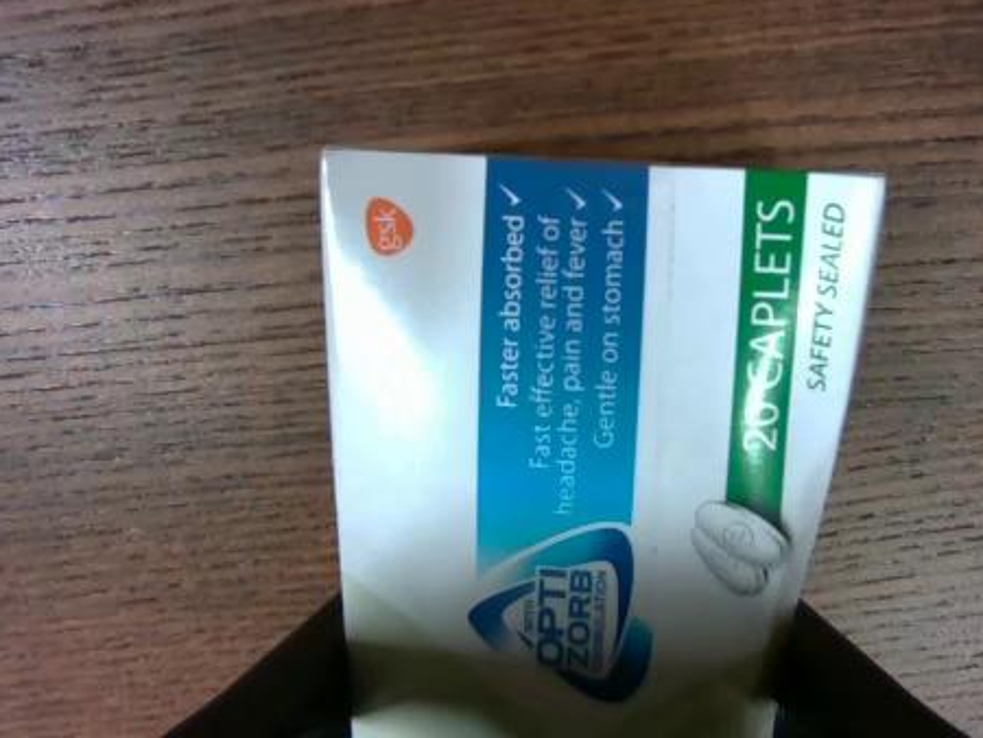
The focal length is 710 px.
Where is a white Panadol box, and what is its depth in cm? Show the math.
Pixel: (595, 315)
Endpoints: (334, 442), (831, 467)
Span in the image = sqrt((831 - 334)^2 + (467 - 442)^2) = 498 px
Physical span ≈ 4.8 cm
Depth = focal length * physical span / span in the image = 710 * 4.8 / 498 = 6.8 cm
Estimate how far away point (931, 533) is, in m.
0.099
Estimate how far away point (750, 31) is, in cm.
8.5
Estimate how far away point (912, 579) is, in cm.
10.0
